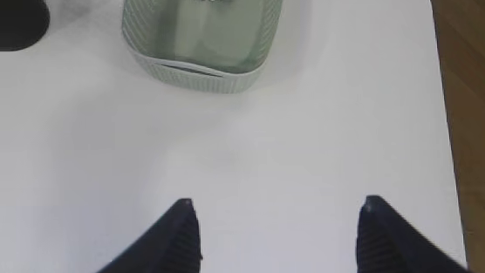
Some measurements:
Is the gripper lined up with the basket @ (210, 14) to within 5 cm? Write 1 for yes and 0 for no.
Answer: 0
What distance is the basket @ (210, 14) from the camera at in cm? Number only.
Answer: 53.4
